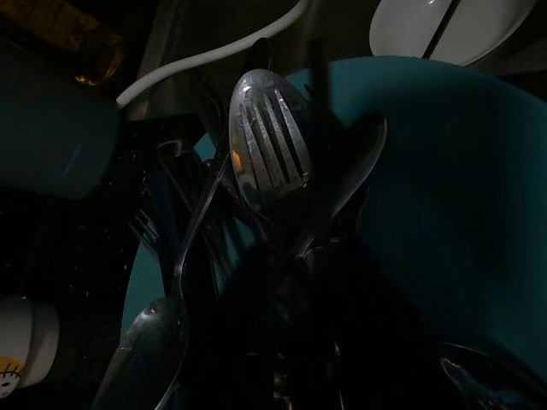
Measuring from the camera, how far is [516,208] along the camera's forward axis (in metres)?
0.10

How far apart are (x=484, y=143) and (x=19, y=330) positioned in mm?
332

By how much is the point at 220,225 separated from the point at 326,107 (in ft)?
0.20

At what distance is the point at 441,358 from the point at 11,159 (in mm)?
313

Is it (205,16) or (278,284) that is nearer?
(278,284)

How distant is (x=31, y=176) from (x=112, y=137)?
71 mm

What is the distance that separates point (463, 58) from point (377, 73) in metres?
0.27

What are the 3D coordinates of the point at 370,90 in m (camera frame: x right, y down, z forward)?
(0.036, -0.044, 0.134)

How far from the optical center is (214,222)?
132mm

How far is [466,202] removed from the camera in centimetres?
11.0

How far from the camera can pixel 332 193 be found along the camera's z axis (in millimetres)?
112

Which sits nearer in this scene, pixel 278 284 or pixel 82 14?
pixel 278 284

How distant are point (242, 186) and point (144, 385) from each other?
0.07 meters

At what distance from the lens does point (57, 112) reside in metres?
0.28

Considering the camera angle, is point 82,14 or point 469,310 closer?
point 469,310

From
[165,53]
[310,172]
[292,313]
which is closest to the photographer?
[292,313]

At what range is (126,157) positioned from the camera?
303 millimetres

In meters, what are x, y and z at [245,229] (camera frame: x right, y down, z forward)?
(-0.012, 0.010, 0.131)

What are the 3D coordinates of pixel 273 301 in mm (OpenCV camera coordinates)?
(-1, 27, 95)

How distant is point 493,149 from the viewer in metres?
0.10

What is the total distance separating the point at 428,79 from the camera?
11.7 centimetres

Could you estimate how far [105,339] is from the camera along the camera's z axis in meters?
0.26

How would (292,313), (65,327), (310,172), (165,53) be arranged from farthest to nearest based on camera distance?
(165,53)
(65,327)
(310,172)
(292,313)
